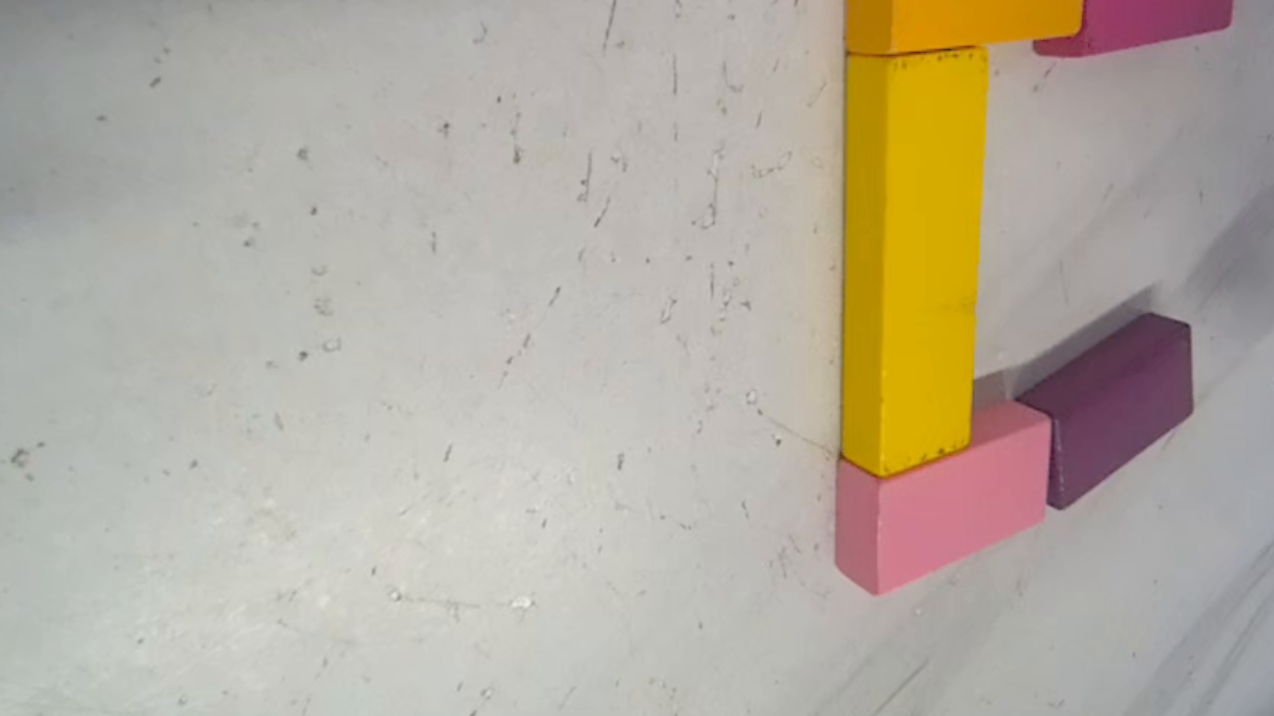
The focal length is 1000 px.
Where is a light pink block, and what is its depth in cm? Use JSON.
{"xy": [960, 502], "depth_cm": 24.8}
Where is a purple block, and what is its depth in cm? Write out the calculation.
Location: (1116, 397)
Endpoints: (1077, 355), (1142, 450)
Size in the image = √((1142 - 1077)² + (450 - 355)²) = 115 px
Physical size ≈ 3.2 cm
Distance = focal length · physical size / size in the image = 1000 · 3.2 / 115 = 27.8 cm
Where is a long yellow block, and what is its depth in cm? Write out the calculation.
Location: (910, 96)
Endpoints: (910, 467), (917, 56)
Size in the image = √((917 - 910)² + (467 - 56)²) = 411 px
Physical size ≈ 8.9 cm
Distance = focal length · physical size / size in the image = 1000 · 8.9 / 411 = 21.7 cm
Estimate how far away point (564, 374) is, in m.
0.200
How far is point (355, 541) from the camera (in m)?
0.184
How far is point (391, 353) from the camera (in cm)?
18.0
